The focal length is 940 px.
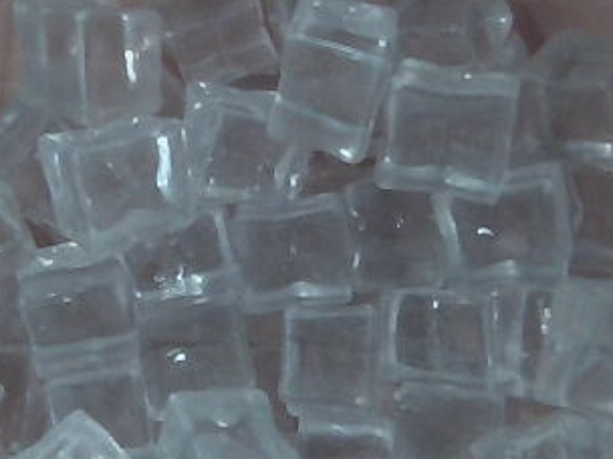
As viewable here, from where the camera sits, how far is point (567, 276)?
0.19m

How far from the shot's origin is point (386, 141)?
7.23 inches

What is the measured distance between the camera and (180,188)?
0.613 feet

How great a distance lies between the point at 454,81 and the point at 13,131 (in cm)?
8.8

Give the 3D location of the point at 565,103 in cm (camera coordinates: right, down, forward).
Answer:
(5.1, -2.5, 18.6)

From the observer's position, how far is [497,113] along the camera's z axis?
0.18 meters

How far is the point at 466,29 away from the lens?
0.636 ft

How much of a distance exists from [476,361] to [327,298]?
33mm

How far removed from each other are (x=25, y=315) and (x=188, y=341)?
0.111ft

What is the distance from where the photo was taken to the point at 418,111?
0.18m

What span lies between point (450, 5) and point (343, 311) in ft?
0.22

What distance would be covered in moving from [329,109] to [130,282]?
5.3 cm

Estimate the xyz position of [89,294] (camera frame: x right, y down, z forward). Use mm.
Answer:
(-43, 13, 185)

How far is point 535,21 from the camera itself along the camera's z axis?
0.646 ft

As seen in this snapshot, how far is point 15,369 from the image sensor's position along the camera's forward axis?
185mm

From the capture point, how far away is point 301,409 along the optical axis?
0.645 ft

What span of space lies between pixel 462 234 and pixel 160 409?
72mm

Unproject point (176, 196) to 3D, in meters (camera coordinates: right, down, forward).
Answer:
(-0.026, -0.007, 0.187)
